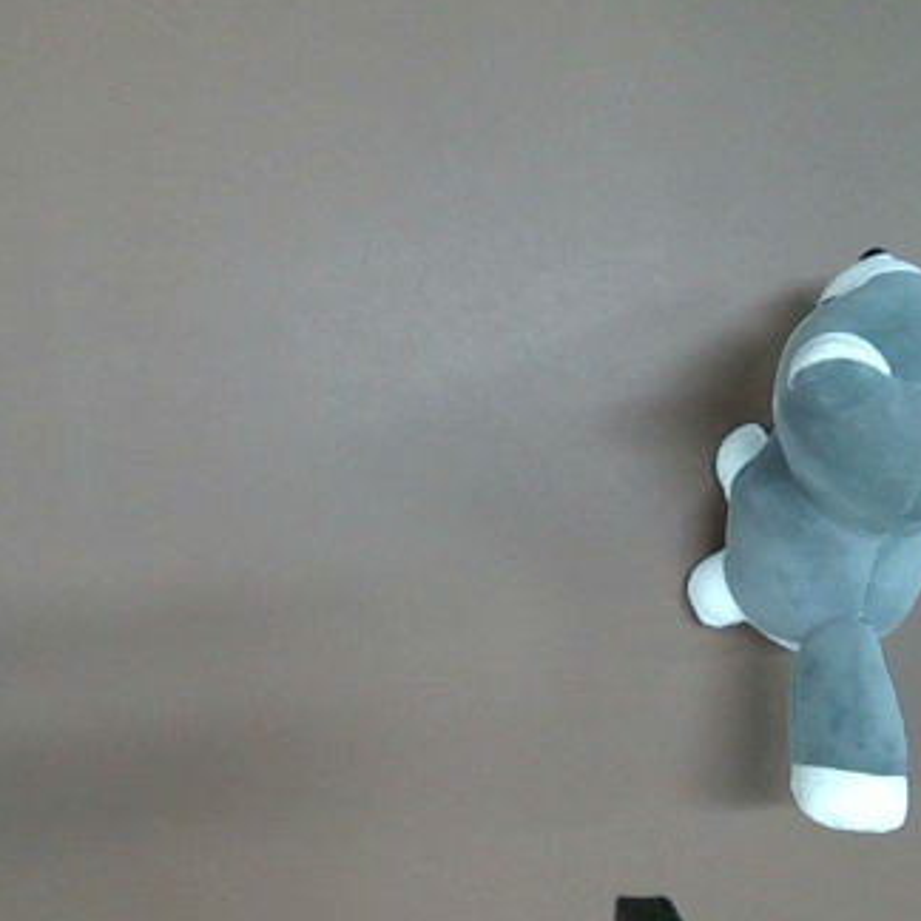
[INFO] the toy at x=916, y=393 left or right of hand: Right.
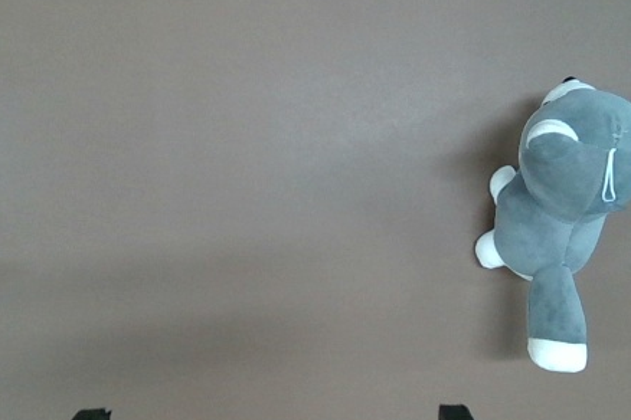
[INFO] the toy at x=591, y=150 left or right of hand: Right.
